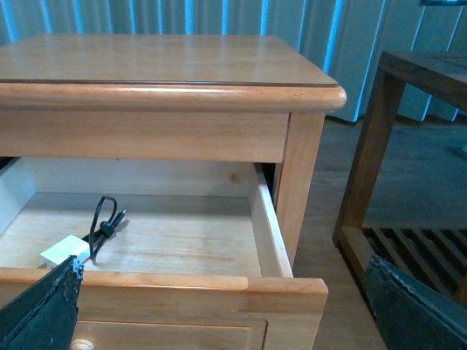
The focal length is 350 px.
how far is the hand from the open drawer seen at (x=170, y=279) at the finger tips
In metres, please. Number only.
0.156
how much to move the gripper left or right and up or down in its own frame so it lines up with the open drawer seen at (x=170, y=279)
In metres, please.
left 0.021; down 0.113
